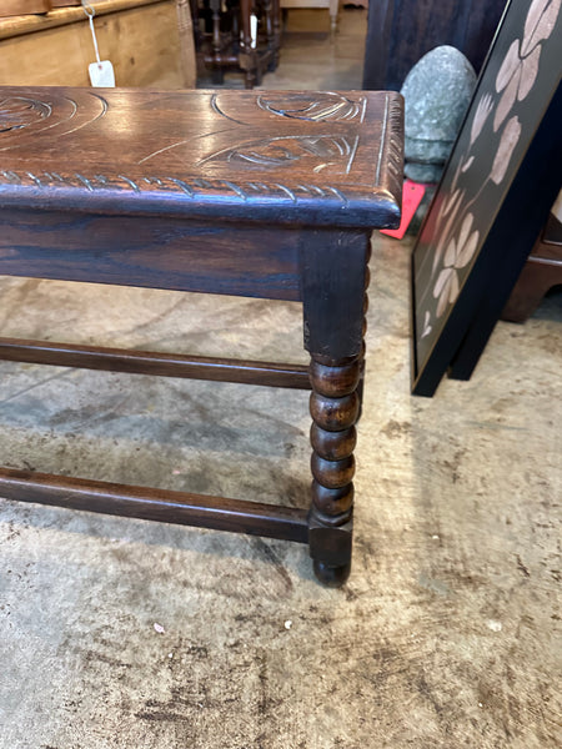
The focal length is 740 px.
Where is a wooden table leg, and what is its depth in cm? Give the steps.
Location: (334, 390)
Edges: (331, 584), (336, 232)
Size in pixels = √((336 − 331)² + (584 − 232)²) = 352 px
Real size ≈ 37.3 cm
Distance = focal length × real size ÷ size in pixels = 740 × 37.3 ÷ 352 = 78.4 cm
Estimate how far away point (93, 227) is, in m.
0.741
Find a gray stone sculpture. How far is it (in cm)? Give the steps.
Location: (435, 110)
Edges: (420, 181), (448, 46)
Size in pixels = √((448 − 420)² + (181 − 46)²) = 138 px
Real size ≈ 28.8 cm
Distance = focal length × real size ÷ size in pixels = 740 × 28.8 ÷ 138 = 154.4 cm
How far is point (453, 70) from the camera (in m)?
1.519
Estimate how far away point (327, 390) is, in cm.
78.9
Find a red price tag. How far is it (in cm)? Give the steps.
Location: (407, 207)
Edges: (395, 236), (417, 182)
Size in pixels = √((417 − 395)² + (236 − 182)²) = 58 px
Real size ≈ 12.7 cm
Distance = focal length × real size ÷ size in pixels = 740 × 12.7 ÷ 58 = 162.0 cm
